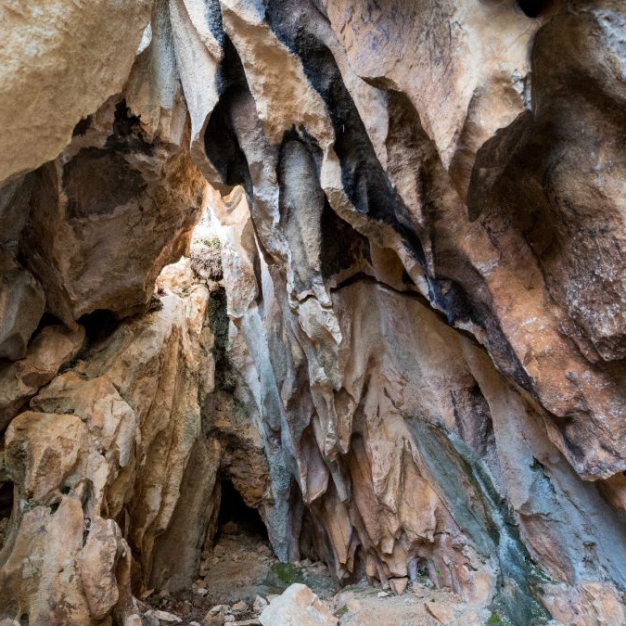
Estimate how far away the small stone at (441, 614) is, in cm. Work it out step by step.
Opposite edges: (426, 601), (452, 622)
Actual size ~ 36.7 cm
Size in the image = sqrt((452 - 426)**2 + (622 - 601)**2) = 33 px
Focal length ~ 530 px
Distance from the camera = focal length * actual size / size in the image = 530 * 36.7 / 33 = 589.4 cm
